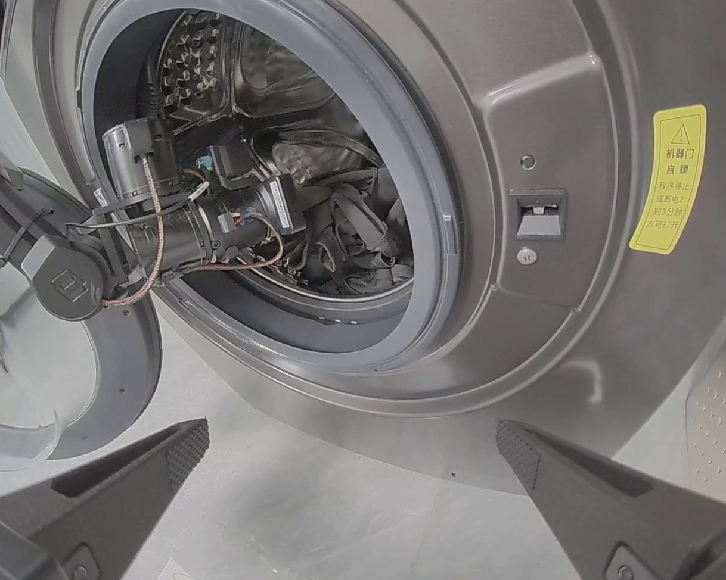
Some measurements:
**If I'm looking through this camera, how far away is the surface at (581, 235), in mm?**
roughly 108 millimeters

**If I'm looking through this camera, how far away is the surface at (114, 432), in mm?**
roughly 361 millimeters

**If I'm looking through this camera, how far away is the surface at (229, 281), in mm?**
roughly 351 millimeters

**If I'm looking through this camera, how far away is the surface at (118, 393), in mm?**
roughly 341 millimeters

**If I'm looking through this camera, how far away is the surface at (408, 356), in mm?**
roughly 226 millimeters

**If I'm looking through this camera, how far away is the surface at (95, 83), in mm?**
roughly 138 millimeters

